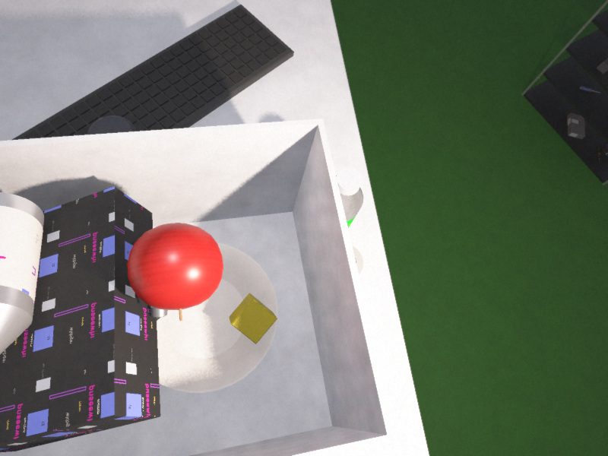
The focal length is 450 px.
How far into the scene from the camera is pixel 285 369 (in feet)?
1.86

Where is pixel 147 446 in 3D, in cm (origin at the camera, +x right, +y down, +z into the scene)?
(-17.8, 25.0, 51.6)

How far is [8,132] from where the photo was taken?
25.09 inches

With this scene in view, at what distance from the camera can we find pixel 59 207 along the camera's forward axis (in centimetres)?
45.4

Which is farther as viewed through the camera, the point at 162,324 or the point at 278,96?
the point at 278,96

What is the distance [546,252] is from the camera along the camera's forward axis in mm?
1785

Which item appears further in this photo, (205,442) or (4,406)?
(205,442)

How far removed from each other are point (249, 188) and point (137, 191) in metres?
0.13

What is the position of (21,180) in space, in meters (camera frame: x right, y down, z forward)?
(-0.281, -0.047, 0.450)

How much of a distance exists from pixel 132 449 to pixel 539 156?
1971 millimetres

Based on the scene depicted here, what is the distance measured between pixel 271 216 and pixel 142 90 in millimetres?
275

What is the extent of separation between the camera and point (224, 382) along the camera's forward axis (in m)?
0.53

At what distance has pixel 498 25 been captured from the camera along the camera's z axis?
2226 millimetres

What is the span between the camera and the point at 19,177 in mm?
444

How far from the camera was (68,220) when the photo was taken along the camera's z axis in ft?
1.46

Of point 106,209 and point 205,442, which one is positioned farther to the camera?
point 205,442

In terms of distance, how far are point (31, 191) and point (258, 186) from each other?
0.802ft
